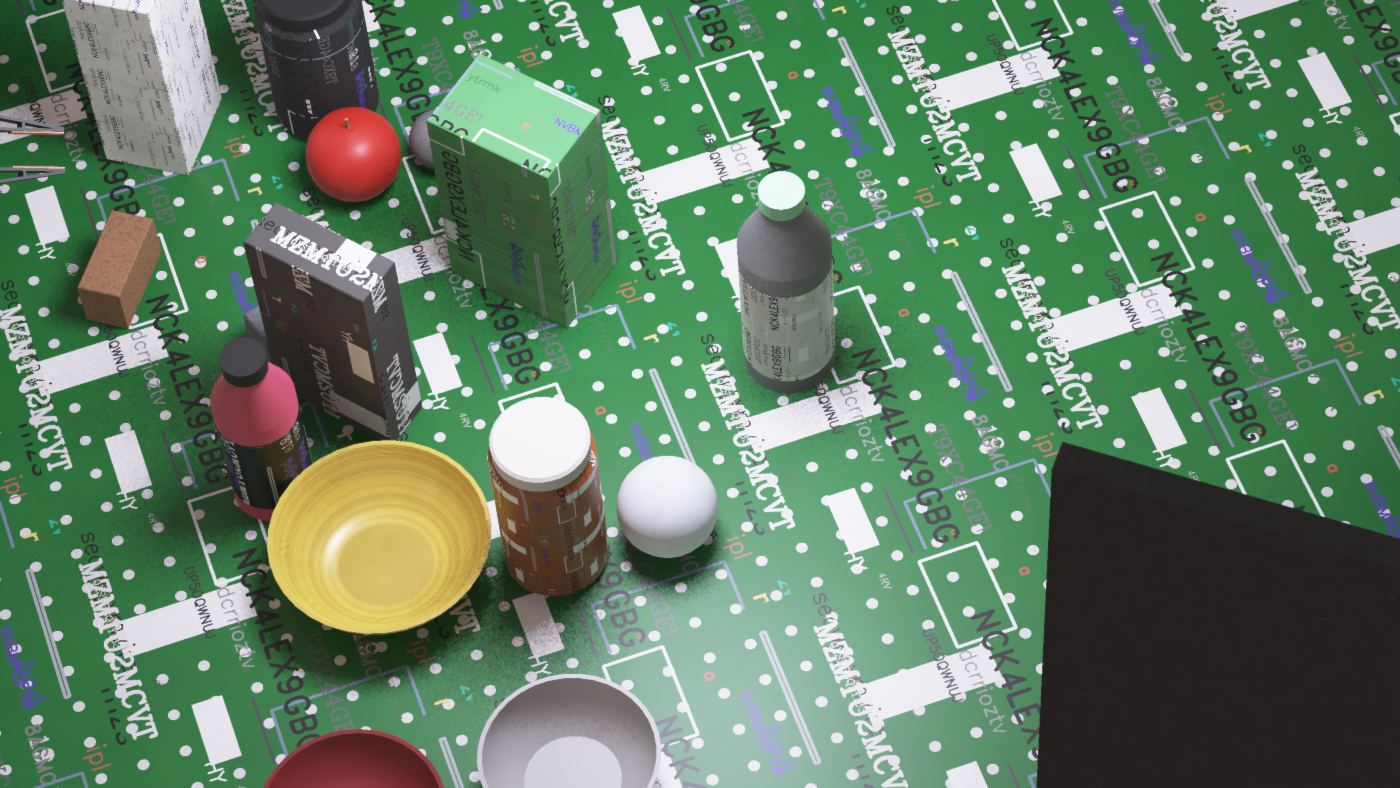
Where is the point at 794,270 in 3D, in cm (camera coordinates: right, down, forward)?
(6.1, -8.0, 264.8)

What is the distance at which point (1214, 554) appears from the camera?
165.6 centimetres

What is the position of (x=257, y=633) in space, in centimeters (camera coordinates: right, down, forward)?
(-29.0, 15.7, 268.0)

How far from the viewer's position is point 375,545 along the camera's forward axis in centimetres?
270.8

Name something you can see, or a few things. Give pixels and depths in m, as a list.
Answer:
- ball [667, 506]: 2.645 m

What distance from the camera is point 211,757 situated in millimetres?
2631

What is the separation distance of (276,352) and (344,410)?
0.197ft

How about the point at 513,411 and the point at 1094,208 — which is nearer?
the point at 513,411

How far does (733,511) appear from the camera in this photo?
2714 mm

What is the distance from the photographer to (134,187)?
288.3 centimetres

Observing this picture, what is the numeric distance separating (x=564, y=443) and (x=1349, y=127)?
25.51 inches

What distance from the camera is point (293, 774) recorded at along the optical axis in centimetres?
260.1

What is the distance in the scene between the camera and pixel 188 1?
2.81 m

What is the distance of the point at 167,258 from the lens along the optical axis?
9.344ft

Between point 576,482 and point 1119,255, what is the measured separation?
458 millimetres

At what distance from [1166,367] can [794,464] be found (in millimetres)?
261

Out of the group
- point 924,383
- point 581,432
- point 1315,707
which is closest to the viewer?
point 1315,707

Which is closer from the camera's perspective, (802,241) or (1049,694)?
(1049,694)
